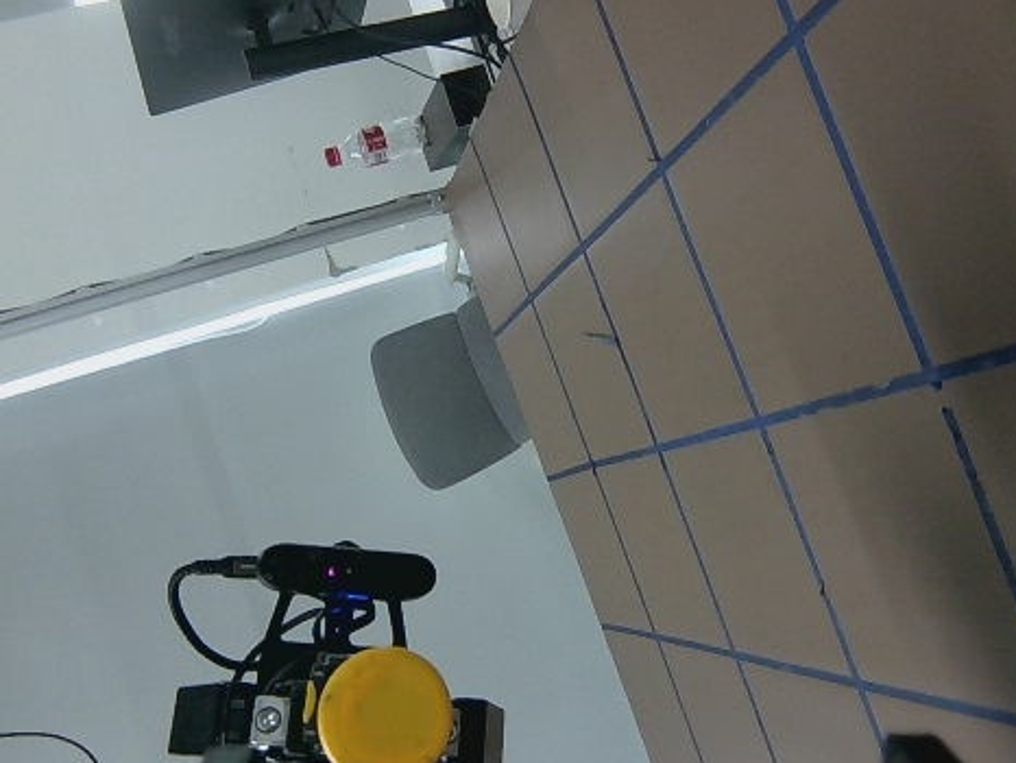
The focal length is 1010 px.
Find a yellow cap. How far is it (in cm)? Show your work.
Pixel: (384, 703)
Opposite edges: (317, 718), (452, 718)
Apparent size = 452 − 317 = 135 px
True size ≈ 3.9 cm
Depth = focal length × true size / apparent size = 1010 × 3.9 / 135 = 29.2 cm
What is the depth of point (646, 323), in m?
1.03
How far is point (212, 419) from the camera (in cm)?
254.4
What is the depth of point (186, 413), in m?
2.54
